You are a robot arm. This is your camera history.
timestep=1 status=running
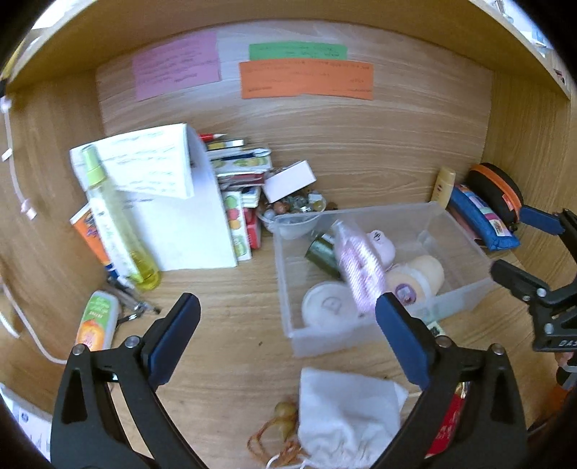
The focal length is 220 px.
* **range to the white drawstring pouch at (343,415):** 120 millimeters
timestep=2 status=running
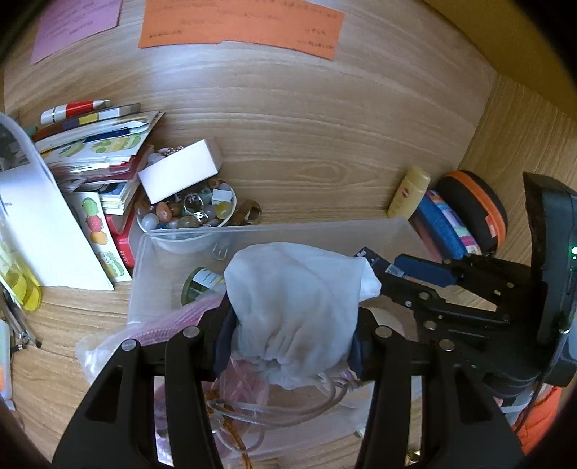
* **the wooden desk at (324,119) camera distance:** 242 millimeters
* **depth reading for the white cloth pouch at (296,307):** 89 millimeters
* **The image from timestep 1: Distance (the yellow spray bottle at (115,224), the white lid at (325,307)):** 263 millimeters
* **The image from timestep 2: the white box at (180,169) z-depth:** 171 millimeters
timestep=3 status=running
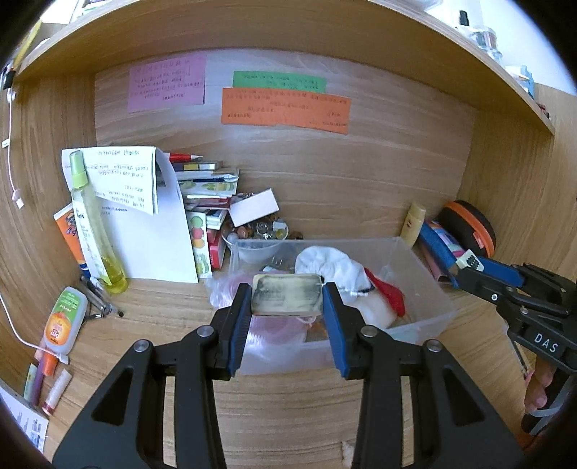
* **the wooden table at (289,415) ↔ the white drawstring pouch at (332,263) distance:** 167 millimeters
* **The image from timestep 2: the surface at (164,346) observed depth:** 70 millimeters
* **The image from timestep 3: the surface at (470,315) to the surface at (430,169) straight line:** 306 millimeters
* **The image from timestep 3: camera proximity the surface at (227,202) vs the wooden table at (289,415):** the wooden table at (289,415)
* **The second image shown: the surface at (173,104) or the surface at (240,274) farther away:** the surface at (173,104)
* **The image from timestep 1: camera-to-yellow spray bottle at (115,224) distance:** 209 millimeters
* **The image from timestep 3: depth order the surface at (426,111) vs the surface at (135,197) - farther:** the surface at (426,111)
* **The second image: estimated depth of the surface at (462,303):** 250 millimeters
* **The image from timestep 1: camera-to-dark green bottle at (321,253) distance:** 264 millimeters
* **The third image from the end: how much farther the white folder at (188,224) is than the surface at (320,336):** 97 millimeters
